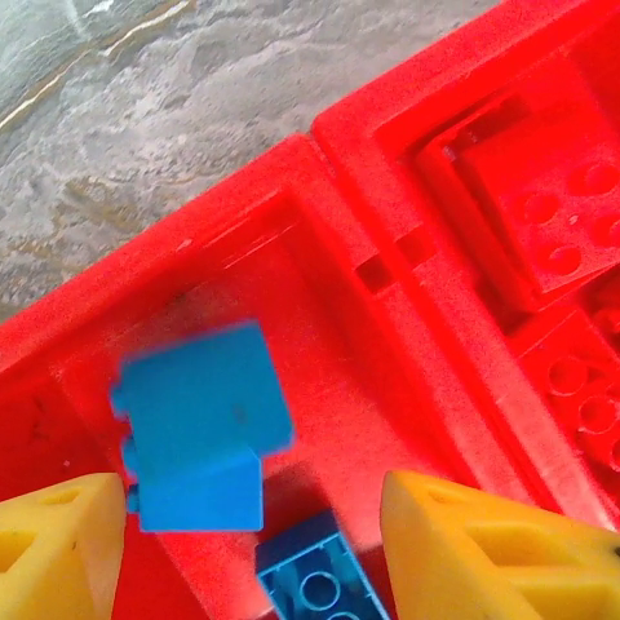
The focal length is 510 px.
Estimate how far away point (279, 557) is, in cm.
17.1
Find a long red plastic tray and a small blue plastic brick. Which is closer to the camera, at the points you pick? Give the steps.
Long red plastic tray: pixel (341, 169), depth ≈ 10.6 cm
Small blue plastic brick: pixel (200, 441), depth ≈ 14.9 cm
Comparison: 10.6 < 14.9
Closer: long red plastic tray
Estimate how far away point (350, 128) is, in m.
0.10
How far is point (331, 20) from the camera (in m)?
0.18
